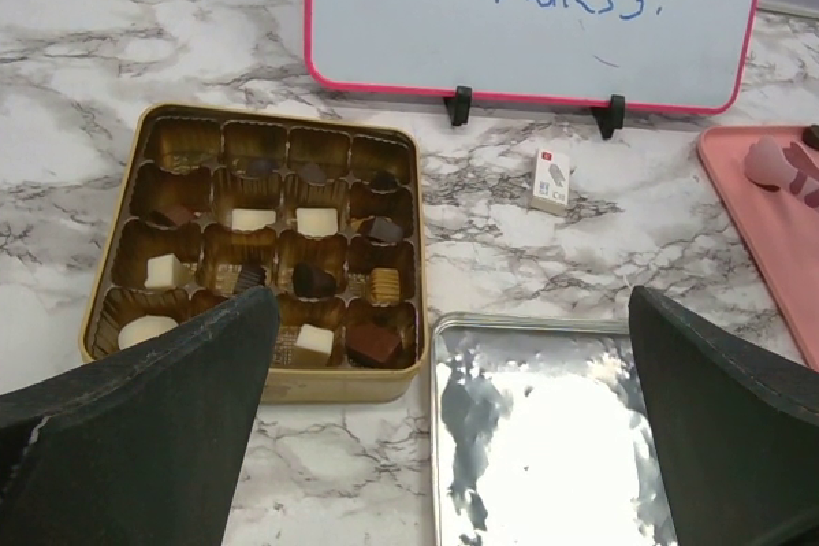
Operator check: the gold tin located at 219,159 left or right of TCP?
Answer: The gold tin located at 219,159? left.
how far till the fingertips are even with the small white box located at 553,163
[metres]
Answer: Approx. 0.287 metres.
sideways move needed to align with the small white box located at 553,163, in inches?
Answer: For the small white box located at 553,163: 2.8 inches right.
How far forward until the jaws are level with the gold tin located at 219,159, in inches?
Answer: It's 8.2 inches.
